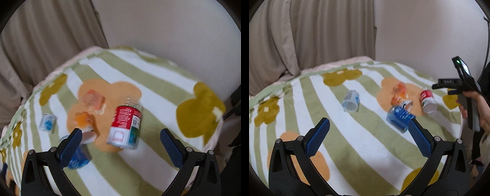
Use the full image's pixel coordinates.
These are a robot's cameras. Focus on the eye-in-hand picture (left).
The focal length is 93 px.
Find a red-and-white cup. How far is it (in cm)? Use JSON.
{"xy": [126, 125], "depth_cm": 18.8}
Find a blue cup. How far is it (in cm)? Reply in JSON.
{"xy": [78, 161], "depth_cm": 18.3}
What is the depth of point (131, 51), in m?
0.407
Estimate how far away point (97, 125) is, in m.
0.261
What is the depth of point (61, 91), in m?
0.377
